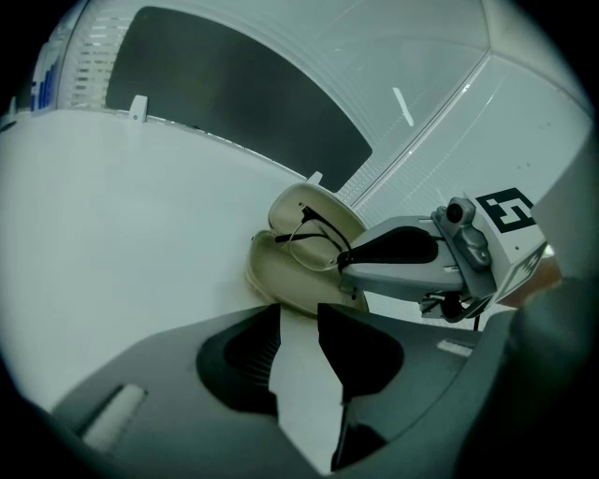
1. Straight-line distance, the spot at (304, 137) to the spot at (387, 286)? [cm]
around 43.3 centimeters
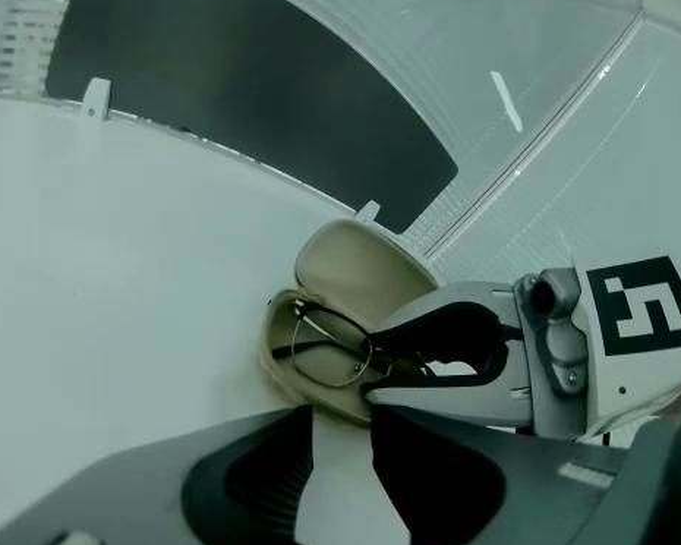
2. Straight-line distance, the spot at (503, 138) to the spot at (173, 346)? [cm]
around 85.3 centimeters
